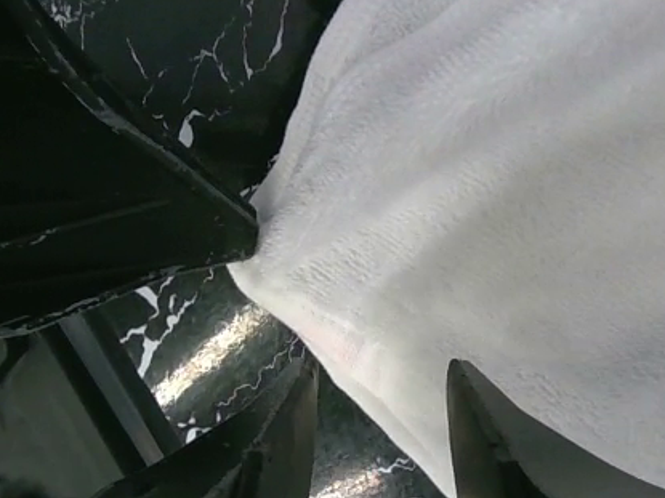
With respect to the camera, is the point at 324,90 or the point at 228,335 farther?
the point at 228,335

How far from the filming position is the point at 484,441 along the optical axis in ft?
0.300

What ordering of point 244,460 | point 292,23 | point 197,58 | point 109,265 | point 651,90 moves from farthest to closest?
point 197,58 > point 292,23 > point 109,265 > point 651,90 > point 244,460

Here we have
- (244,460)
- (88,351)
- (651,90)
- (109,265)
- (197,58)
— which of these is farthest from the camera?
(88,351)

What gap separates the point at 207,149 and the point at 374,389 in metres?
0.095

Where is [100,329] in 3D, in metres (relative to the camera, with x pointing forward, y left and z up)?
(0.256, 0.092, -0.032)

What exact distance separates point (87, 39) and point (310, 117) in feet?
0.342

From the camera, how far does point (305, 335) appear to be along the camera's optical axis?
0.190 meters

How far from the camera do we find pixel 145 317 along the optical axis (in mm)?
240

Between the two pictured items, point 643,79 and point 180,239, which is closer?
point 643,79

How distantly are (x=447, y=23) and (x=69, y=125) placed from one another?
9.1 centimetres

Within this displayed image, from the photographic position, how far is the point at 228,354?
0.721 feet

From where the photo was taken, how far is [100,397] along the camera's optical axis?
26.3 centimetres

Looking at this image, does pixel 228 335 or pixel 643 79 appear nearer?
pixel 643 79

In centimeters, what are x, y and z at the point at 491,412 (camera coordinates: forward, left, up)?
(10.3, -2.7, -2.8)

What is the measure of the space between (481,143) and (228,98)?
86 millimetres

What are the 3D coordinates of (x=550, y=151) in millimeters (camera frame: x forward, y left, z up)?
(148, -52, 23)

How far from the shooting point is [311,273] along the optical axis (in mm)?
181

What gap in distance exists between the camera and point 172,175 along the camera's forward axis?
161 mm

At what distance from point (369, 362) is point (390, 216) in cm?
4.3

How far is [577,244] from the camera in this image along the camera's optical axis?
0.149m

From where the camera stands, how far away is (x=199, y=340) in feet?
0.742

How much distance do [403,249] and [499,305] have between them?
0.097 feet
